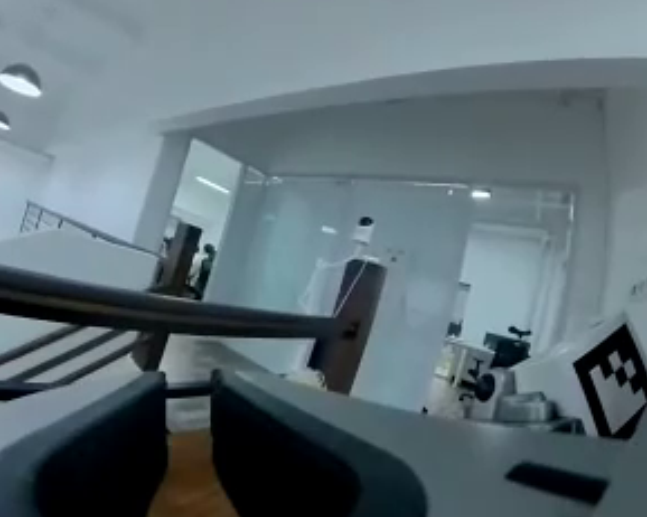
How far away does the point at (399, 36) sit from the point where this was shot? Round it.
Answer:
178 cm.
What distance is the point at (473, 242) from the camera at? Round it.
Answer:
Estimated at 576 cm.
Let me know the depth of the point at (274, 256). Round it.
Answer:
Roughly 456 cm.
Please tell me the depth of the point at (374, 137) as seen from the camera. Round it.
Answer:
Estimated at 378 cm.
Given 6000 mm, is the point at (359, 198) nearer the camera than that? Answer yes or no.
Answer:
Yes.
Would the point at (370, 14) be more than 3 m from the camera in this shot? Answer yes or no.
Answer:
No.
